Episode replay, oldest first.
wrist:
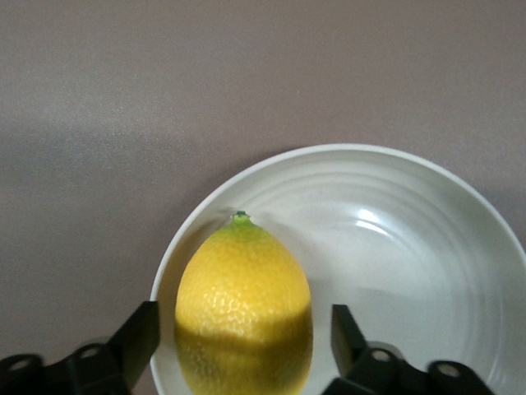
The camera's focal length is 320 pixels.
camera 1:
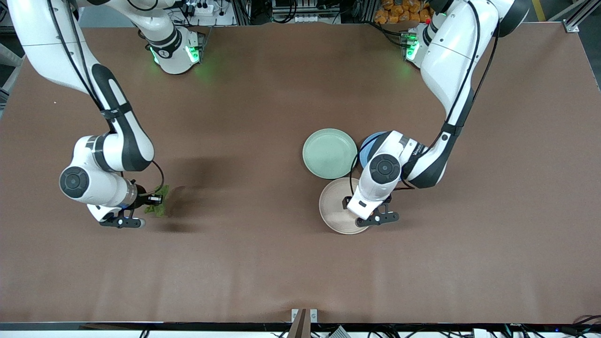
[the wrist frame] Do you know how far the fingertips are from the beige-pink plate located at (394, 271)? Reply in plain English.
That's about 8.5 centimeters.

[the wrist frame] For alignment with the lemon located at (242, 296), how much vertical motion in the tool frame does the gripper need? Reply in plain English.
That's 2.9 centimeters up, gripper frame.

